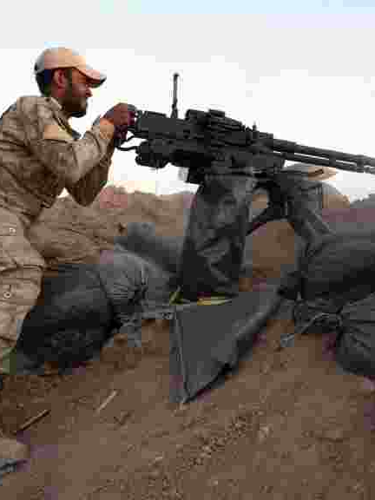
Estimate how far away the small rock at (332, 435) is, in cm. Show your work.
Endpoints: (318, 436), (345, 436)
Physical size: about 8.8 cm
Size in pixels = 345 - 318 = 27 px
Focal length: about 510 px
Distance = focal length * physical size / size in pixels = 510 * 8.8 / 27 = 166.2 cm
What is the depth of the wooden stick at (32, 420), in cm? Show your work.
Endpoints: (16, 431), (48, 409)
Physical size: about 17.9 cm
Size in pixels = sqrt((48 - 16)^2 + (431 - 409)^2) = 39 px
Distance = focal length * physical size / size in pixels = 510 * 17.9 / 39 = 234.1 cm
